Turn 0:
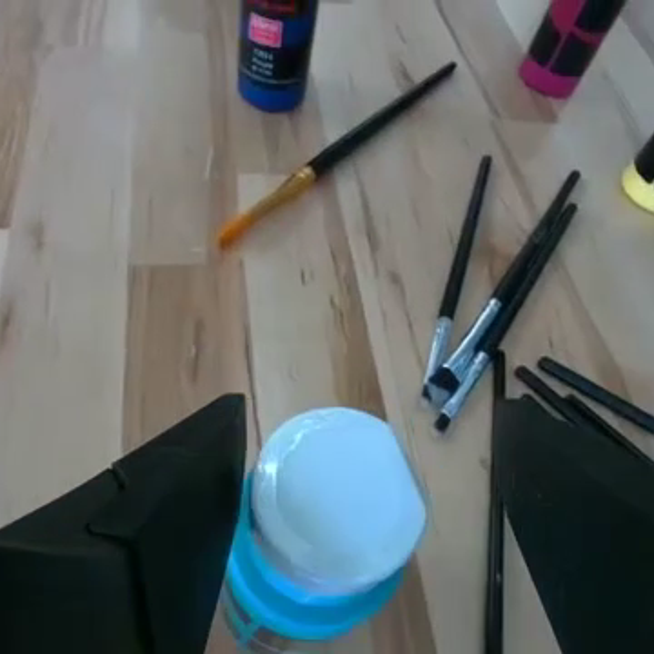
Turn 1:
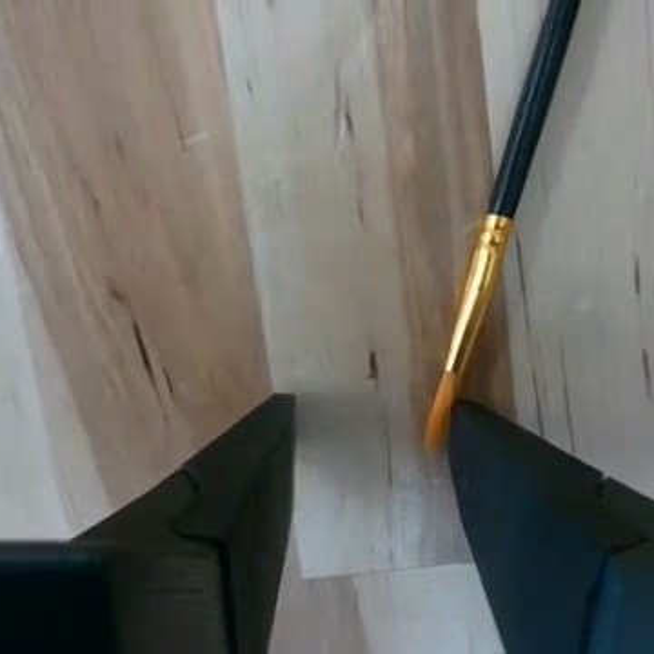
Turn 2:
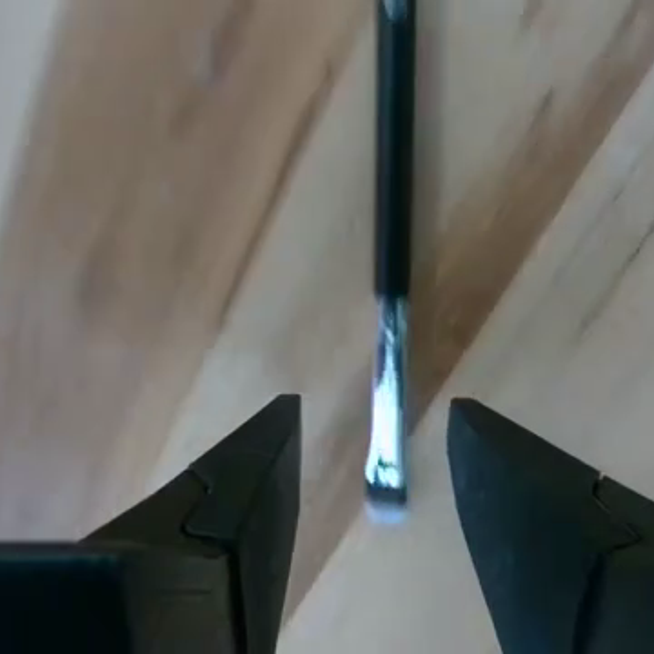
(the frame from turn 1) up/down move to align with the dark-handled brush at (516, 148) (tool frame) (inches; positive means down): -2.0
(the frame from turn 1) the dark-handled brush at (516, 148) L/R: right
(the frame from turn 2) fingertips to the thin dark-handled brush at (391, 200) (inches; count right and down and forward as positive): [0.1, -1.7, 0.2]
